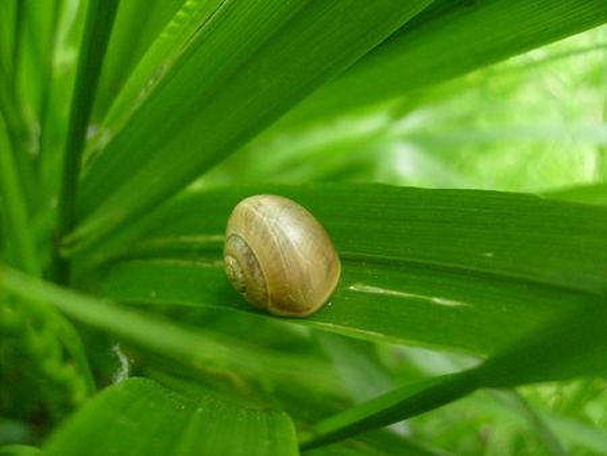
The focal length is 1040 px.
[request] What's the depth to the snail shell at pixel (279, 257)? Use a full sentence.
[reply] The snail shell at pixel (279, 257) lies at roughly 0.154 m from the camera.
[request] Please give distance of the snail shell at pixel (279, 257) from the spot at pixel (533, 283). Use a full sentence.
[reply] The 3D distance between the snail shell at pixel (279, 257) and the spot at pixel (533, 283) comes to 0.040 m.
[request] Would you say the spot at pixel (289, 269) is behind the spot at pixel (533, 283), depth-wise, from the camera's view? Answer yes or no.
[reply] yes
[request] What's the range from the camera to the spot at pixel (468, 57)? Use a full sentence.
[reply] Seen from the camera, the spot at pixel (468, 57) lies at a depth of 0.156 m.
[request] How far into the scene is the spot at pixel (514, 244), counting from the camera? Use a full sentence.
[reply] The range from the camera to the spot at pixel (514, 244) is 0.133 m.
